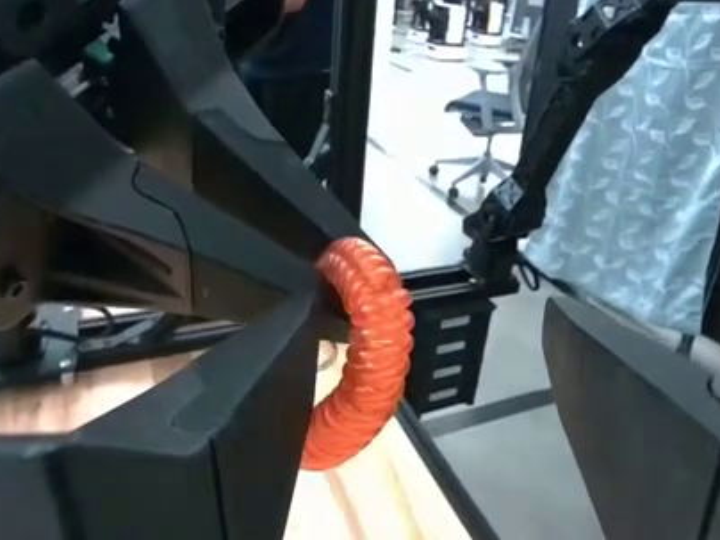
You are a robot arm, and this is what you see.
Q1. In the wrist-mounted camera's picture, how far above or below the tool's aim does the orange-red spring keychain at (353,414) appear? I need it in centimeters.
A1. 1.9 centimeters down

Q2. What lateral correction lines the TCP up with the orange-red spring keychain? I need it in centimeters.
A2. 1.7 centimeters left

